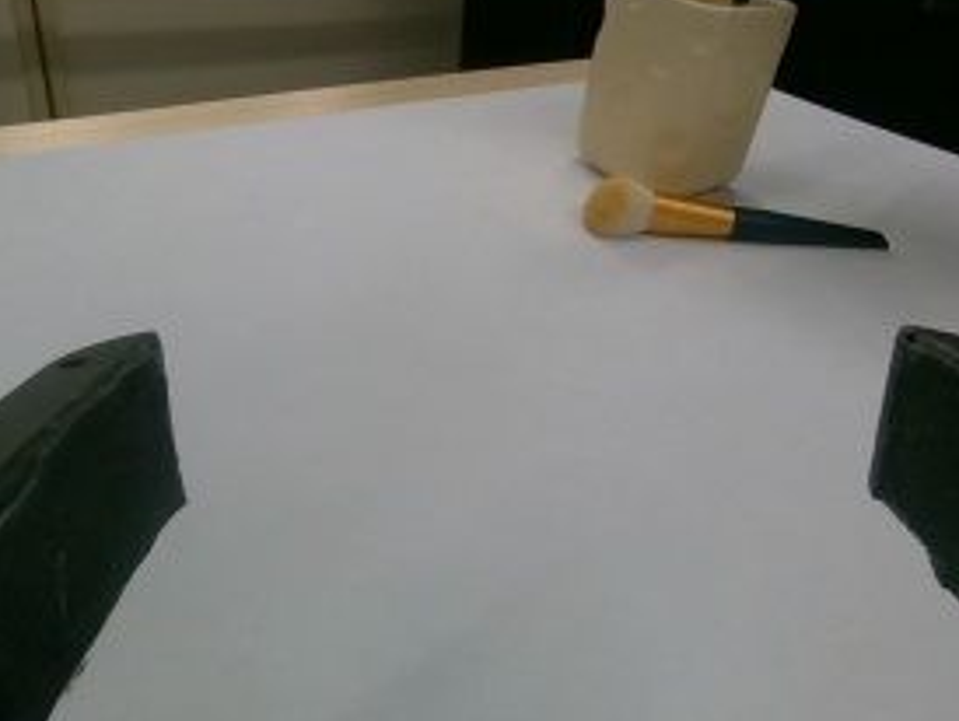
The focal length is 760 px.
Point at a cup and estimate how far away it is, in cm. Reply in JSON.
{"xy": [687, 50], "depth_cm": 37.9}
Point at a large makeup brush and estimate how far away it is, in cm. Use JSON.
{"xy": [624, 211], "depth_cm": 37.8}
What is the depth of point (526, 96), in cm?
56.5
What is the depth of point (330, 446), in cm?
24.0
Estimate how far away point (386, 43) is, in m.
1.776
